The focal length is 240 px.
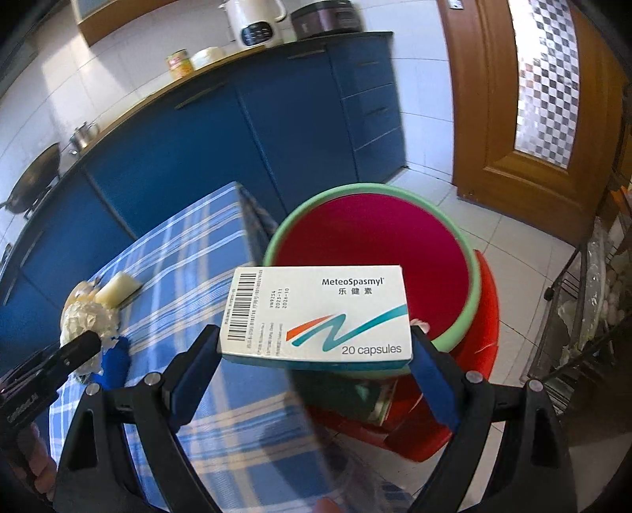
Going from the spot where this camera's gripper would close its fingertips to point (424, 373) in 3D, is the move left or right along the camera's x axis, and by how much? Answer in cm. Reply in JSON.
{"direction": "right", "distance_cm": 4.4}

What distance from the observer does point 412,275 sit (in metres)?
0.39

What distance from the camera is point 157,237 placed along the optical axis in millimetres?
392

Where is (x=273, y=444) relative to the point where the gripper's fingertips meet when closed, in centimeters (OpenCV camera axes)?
(-3.1, 9.7, 0.9)

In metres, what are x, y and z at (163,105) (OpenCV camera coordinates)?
(-0.388, -0.399, 0.437)

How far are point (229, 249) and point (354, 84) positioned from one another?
0.87 meters

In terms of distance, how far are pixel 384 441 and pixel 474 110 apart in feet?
3.36

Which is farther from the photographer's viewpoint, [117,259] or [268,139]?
[268,139]

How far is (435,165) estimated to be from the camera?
110.0cm

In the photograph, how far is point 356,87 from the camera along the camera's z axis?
30.66 inches

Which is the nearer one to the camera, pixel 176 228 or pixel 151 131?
pixel 176 228

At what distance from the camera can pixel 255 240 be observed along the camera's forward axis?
32.6 cm

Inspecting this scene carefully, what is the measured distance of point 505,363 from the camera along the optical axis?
1.699 ft

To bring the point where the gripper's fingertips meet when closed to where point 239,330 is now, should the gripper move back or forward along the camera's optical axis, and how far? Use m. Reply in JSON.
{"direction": "back", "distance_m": 0.024}

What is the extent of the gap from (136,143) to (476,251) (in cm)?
74.9

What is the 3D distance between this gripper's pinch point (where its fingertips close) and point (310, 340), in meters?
0.03

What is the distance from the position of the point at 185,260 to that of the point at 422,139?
1.21 metres

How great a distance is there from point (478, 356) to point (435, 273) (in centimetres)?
15.6

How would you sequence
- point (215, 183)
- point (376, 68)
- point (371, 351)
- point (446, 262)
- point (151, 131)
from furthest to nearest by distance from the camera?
1. point (376, 68)
2. point (215, 183)
3. point (151, 131)
4. point (446, 262)
5. point (371, 351)

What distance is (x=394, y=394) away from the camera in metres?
0.37

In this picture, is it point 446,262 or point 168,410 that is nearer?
point 168,410

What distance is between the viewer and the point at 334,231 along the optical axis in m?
0.36

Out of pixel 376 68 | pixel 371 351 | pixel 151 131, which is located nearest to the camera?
pixel 371 351

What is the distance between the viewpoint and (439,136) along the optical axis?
95.0 cm

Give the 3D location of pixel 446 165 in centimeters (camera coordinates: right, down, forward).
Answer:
(67.8, -48.9, 104.4)

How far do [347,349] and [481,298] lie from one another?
218mm

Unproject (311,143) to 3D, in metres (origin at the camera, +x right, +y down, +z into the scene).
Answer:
(-0.010, -0.423, 0.796)
